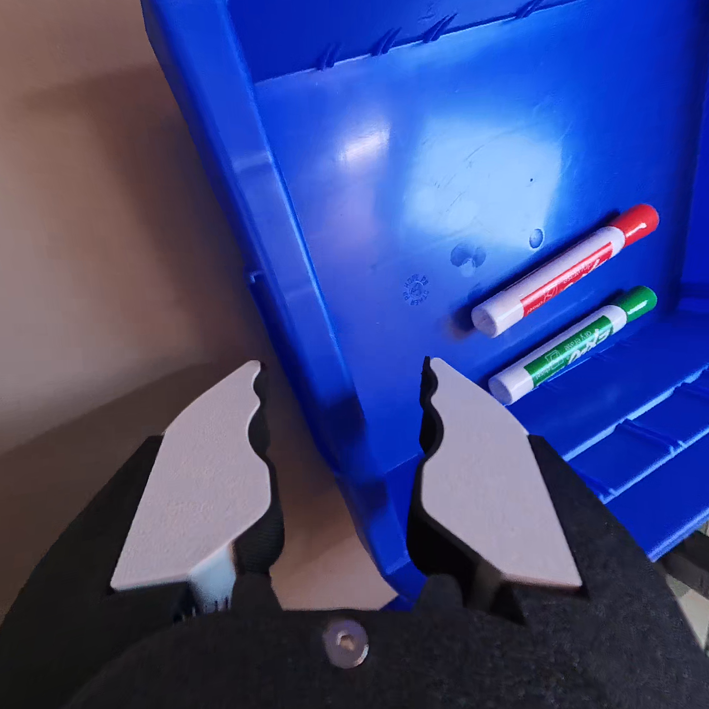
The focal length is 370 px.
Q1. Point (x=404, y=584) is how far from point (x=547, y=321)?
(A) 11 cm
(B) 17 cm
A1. (B) 17 cm

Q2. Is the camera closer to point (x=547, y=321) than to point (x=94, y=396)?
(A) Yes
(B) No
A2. (B) No

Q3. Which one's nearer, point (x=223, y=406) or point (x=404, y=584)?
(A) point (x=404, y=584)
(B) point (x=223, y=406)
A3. (B) point (x=223, y=406)

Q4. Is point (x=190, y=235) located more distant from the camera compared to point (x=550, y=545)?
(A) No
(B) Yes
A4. (B) Yes

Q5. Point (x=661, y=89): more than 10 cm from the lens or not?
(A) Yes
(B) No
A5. (A) Yes

